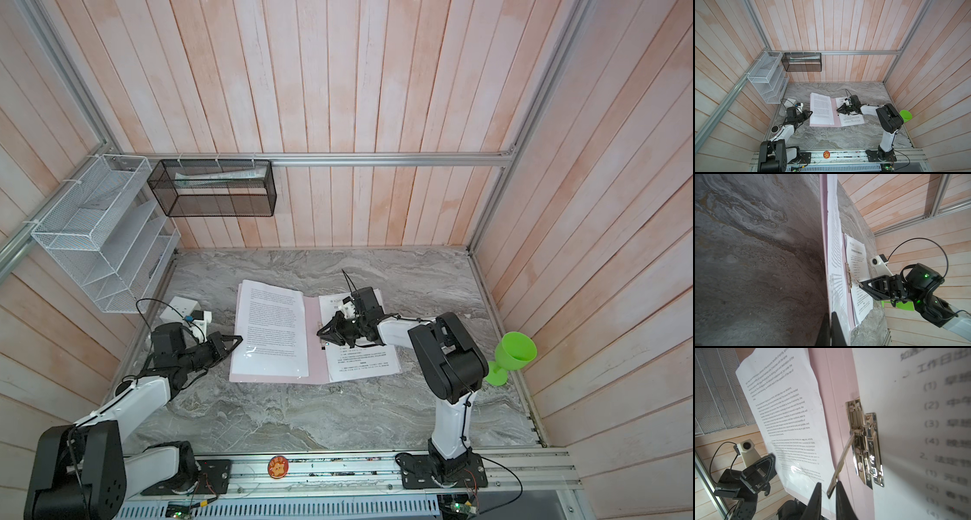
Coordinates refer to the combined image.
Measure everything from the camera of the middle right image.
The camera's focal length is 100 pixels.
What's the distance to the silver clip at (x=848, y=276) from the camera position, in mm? 332mm.
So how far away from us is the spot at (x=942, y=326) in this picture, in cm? 27.5cm.
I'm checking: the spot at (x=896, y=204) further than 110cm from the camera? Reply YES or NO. NO.
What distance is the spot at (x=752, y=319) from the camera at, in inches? 4.8in.
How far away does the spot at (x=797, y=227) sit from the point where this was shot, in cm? 20.2cm.
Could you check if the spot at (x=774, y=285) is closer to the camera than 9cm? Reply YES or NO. NO.
